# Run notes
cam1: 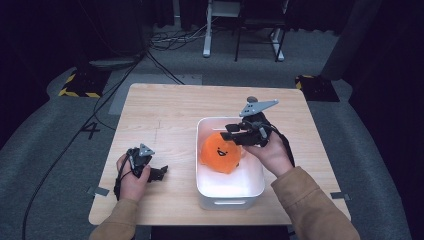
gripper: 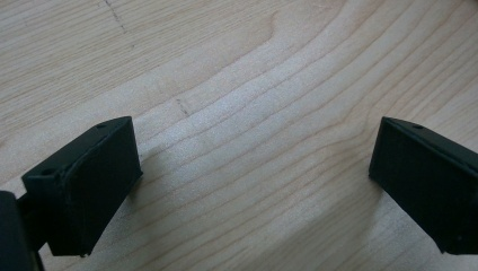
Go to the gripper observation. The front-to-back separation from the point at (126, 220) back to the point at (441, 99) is 2 centimetres.
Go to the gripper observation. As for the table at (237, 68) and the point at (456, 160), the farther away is the table at (237, 68).
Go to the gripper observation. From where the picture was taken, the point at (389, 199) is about 10 centimetres away.
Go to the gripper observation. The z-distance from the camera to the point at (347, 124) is 11 centimetres.
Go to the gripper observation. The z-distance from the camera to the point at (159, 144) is 11 centimetres.
